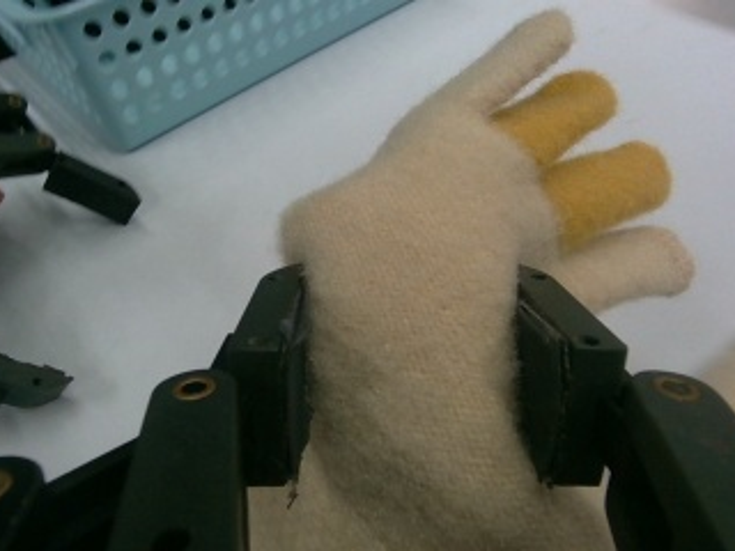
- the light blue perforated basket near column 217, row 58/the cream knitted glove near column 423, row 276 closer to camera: The cream knitted glove
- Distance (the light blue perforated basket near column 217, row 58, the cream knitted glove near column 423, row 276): 25.7 cm
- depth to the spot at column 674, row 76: 31.3 cm
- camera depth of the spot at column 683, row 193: 25.3 cm
